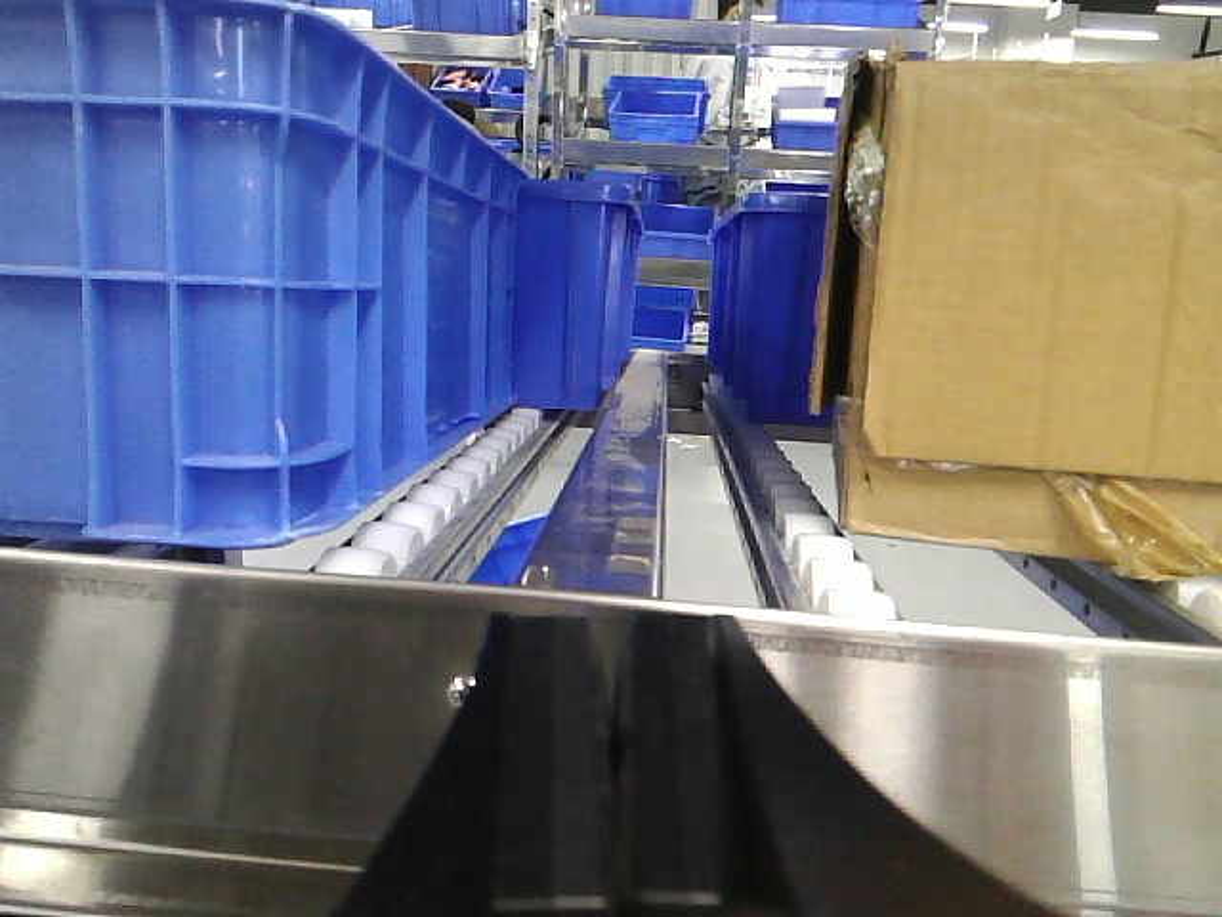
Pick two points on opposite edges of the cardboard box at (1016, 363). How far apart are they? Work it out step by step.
Real span ≈ 18.8 cm
Edges: (1016, 63), (1016, 549)
Span in the image = 549 − 63 = 486 px
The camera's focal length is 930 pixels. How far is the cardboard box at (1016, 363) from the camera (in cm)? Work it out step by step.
Depth = focal length × real span / span in the image = 930 × 18.8 / 486 = 36.0 cm
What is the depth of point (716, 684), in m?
0.096
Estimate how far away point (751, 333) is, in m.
0.717
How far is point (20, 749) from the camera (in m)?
0.224
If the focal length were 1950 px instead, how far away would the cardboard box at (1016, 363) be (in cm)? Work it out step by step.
Depth = focal length × real span / span in the image = 1950 × 18.8 / 486 = 75.4 cm
